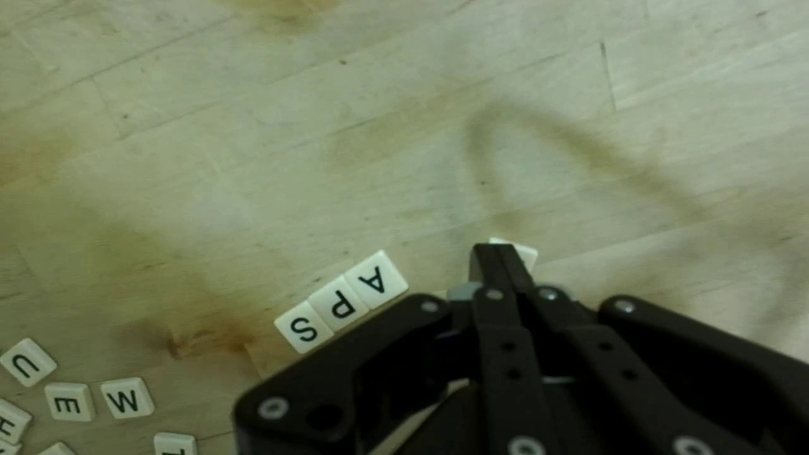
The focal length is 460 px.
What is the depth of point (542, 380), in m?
0.089
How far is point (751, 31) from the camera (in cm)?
14.3
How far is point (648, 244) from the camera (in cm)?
16.9
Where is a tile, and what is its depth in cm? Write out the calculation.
Pixel: (26, 361)
Endpoints: (12, 347), (43, 378)
Size in pixels = √((43 - 12)² + (378 - 347)²) = 44 px
Physical size ≈ 1.9 cm
Depth = focal length · physical size / size in pixels = 460 · 1.9 / 44 = 19.9 cm
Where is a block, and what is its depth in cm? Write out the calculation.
Pixel: (377, 282)
Endpoints: (358, 294), (395, 267)
Size in pixels = √((395 - 358)² + (294 - 267)²) = 46 px
Physical size ≈ 1.9 cm
Depth = focal length · physical size / size in pixels = 460 · 1.9 / 46 = 19.0 cm
